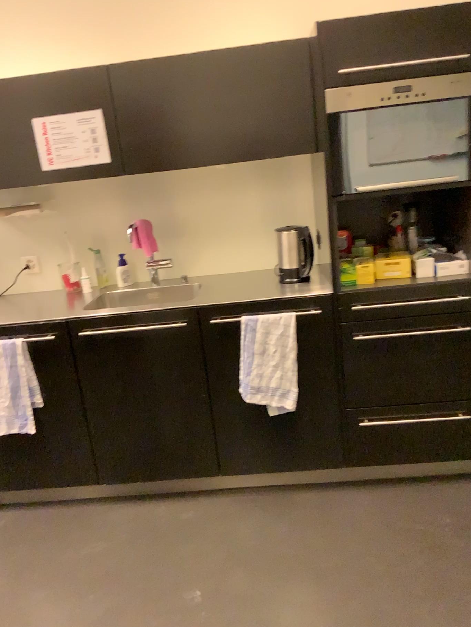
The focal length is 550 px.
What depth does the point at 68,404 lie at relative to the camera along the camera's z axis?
241cm

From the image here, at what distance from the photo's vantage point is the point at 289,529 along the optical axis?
2201 millimetres

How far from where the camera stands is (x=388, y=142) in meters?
2.03

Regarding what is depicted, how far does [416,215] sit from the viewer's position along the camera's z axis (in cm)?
252

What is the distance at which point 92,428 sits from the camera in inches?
95.7

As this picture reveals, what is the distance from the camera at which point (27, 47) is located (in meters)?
2.57

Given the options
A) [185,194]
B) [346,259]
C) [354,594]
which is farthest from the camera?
[185,194]

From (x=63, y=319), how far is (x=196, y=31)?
144 cm

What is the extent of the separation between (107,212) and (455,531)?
6.90ft

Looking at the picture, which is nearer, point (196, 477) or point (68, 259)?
point (196, 477)

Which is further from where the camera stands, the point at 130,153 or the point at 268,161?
the point at 268,161

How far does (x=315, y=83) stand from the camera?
2003mm

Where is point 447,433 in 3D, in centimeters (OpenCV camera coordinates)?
(89, 50, 233)

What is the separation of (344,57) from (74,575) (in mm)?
2141

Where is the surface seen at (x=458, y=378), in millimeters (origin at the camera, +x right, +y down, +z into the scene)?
(912, 268, 2257)

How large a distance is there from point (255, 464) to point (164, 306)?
81cm

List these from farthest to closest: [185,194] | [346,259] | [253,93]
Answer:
[185,194], [346,259], [253,93]

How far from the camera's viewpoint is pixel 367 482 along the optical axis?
2.43m

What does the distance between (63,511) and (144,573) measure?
0.62m

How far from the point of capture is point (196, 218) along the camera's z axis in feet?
9.03

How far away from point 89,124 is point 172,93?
14.9 inches

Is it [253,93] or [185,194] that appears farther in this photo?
[185,194]

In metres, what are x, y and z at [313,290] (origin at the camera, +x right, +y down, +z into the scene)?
(0.33, -0.10, 2.32)
